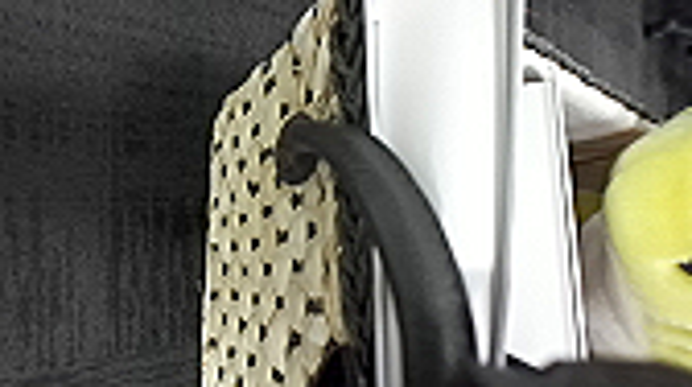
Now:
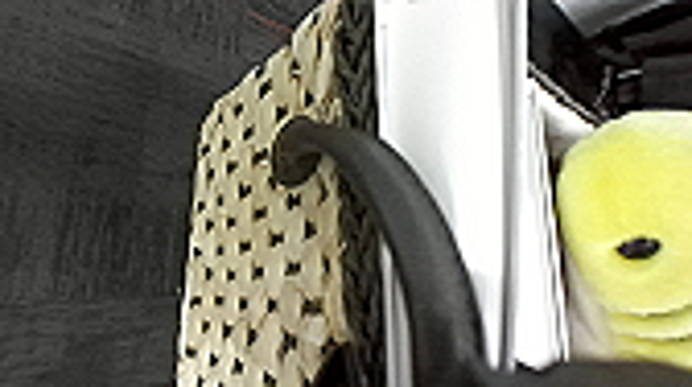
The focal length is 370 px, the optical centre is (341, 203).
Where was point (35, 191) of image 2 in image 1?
[64, 203]
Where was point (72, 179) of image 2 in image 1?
[113, 178]
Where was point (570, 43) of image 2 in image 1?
out of view
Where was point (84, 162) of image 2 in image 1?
[127, 151]
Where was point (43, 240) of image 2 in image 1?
[89, 275]
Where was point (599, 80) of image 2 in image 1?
out of view
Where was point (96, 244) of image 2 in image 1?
[163, 269]
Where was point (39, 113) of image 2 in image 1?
[48, 82]
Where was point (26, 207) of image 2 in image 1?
[57, 230]
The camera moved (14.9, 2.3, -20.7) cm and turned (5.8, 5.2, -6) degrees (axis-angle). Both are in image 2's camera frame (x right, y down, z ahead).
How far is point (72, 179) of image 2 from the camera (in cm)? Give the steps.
Same point in image 1: (113, 178)
Lens distortion: small
Corrected for the turn = (113, 178) rotated by (-5.8, -5.2, 6) degrees = (67, 188)
Disparity in y = 188 − 179 = 9 px, too small to triangulate
Depth by eye ≈ 56.1 cm
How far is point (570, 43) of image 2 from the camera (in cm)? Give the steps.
Same point in image 1: out of view, so can't triangulate
Depth by eye ≈ 169.3 cm
